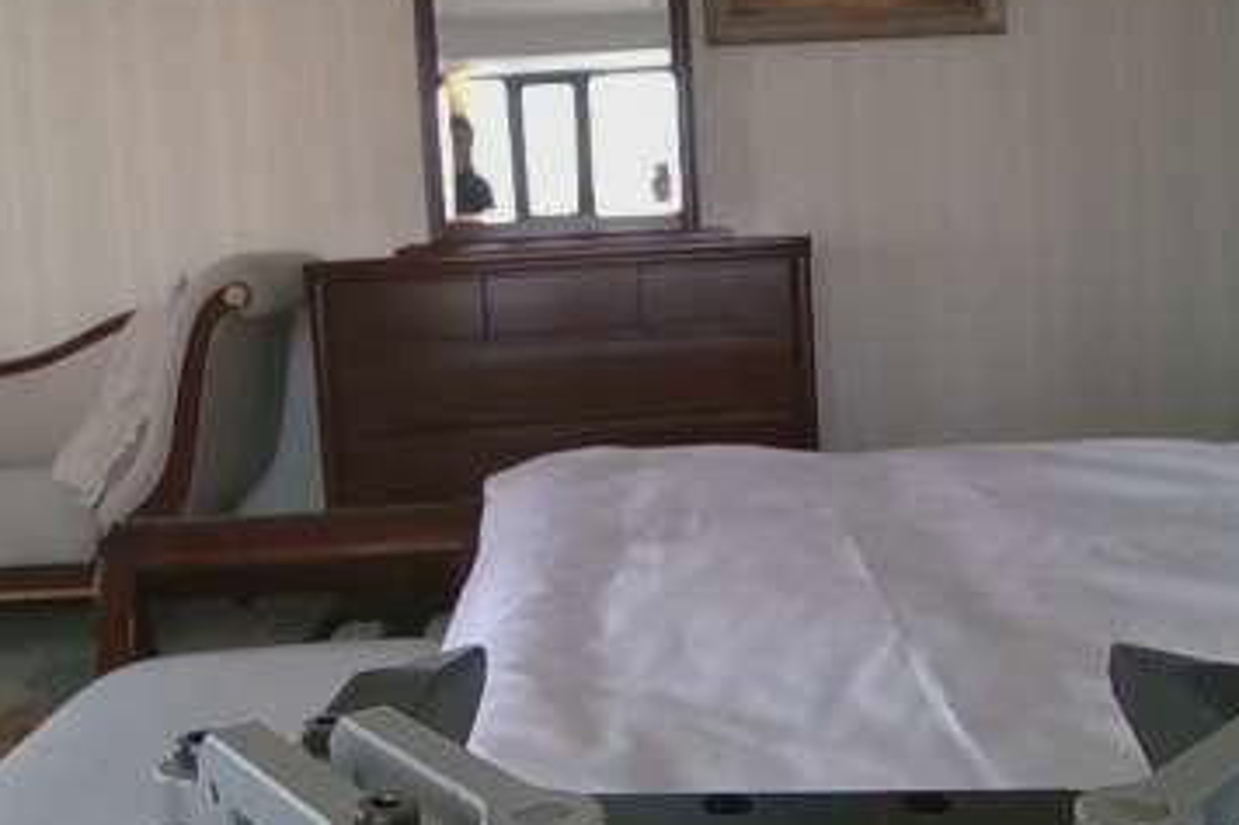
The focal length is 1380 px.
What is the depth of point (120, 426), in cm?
302.0
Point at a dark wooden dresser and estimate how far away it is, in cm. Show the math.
Pixel: (468, 360)
Endpoints: (319, 383), (812, 344)
Apparent size = √((812 - 319)² + (383 - 344)²) = 495 px
Actual size ≈ 114.1 cm
Depth = focal length · actual size / apparent size = 1380 · 114.1 / 495 = 318.1 cm
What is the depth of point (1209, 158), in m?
3.754
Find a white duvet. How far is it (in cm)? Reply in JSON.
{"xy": [694, 617], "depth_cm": 104.9}
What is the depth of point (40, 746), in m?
1.328
